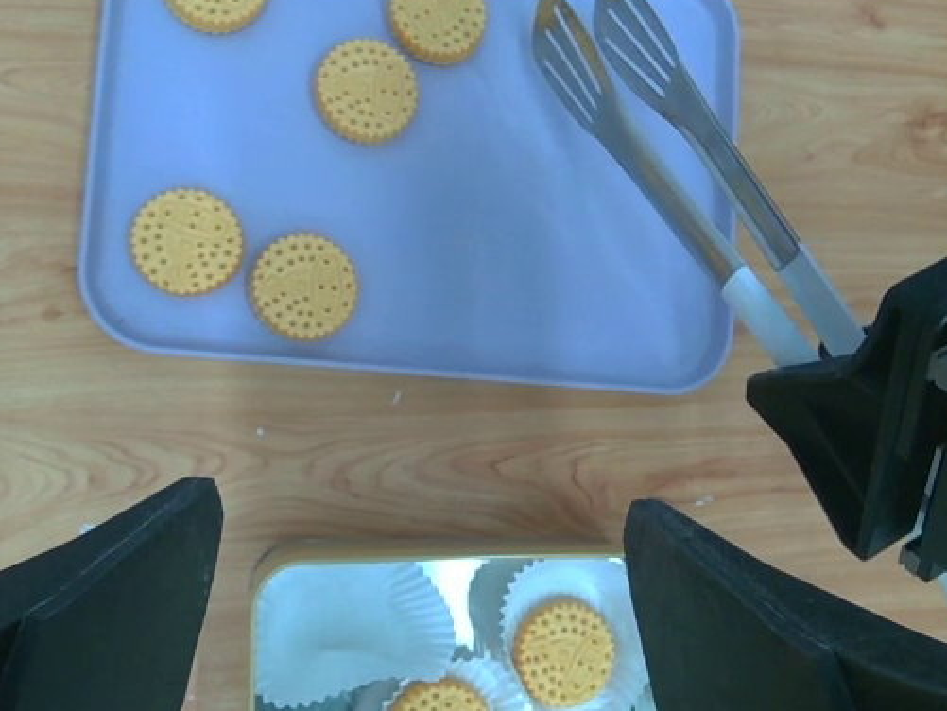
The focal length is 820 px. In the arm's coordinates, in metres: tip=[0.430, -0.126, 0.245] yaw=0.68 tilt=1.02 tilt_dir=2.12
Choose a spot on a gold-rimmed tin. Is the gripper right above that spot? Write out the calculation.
Gold-rimmed tin: pixel (441, 554)
Where the gripper would land: (321, 505)
Offset right in the picture ≈ 0.051 m
Offset up in the picture ≈ -0.019 m
Picture right, in the arm's axes = (cos(yaw), sin(yaw)) = (cos(0.68), sin(0.68)) = (0.778, 0.629)
Picture up, in the arm's axes = (-sin(yaw), cos(yaw)) = (-0.629, 0.778)
Move = offset right × picture right + offset up × picture up = 0.051 × (0.778, 0.629) + (-0.019) × (-0.629, 0.778) = (0.052, 0.017) m
Target = tip + move = (0.430, -0.126) + (0.052, 0.017) = (0.482, -0.109) m
Length of the move = √(0.052² + 0.017²) = 0.055 m
Lined up (within 0.02 m)? 0.055 ≥ 0.02, so no
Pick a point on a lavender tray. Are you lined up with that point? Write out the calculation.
Lavender tray: pixel (496, 225)
Where the gripper would land: (321, 505)
Offset right in the picture ≈ 0.078 m
Offset up in the picture ≈ 0.136 m
Picture right, in the arm's axes = (cos(yaw), sin(yaw)) = (cos(0.68), sin(0.68)) = (0.778, 0.629)
Picture up, in the arm's axes = (-sin(yaw), cos(yaw)) = (-0.629, 0.778)
Move = offset right × picture right + offset up × picture up = 0.078 × (0.778, 0.629) + 0.136 × (-0.629, 0.778) = (-0.025, 0.155) m
Target = tip + move = (0.430, -0.126) + (-0.025, 0.155) = (0.405, 0.029) m
Length of the move = √((-0.025)² + 0.155²) = 0.157 m
Lined up (within 0.02 m)? 0.157 ≥ 0.02, so no
